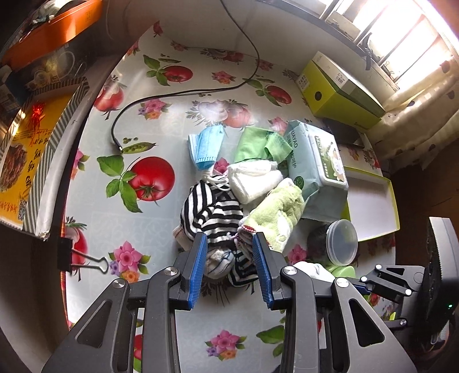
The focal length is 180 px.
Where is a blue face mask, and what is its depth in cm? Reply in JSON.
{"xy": [205, 146], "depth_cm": 21.7}
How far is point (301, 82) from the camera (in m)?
0.402
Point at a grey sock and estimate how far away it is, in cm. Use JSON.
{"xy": [218, 261], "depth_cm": 18.4}
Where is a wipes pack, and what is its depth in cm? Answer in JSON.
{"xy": [318, 161], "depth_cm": 23.7}
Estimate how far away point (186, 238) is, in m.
0.182
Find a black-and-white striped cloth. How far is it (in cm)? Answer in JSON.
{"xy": [212, 212], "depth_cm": 18.7}
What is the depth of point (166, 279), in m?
0.072
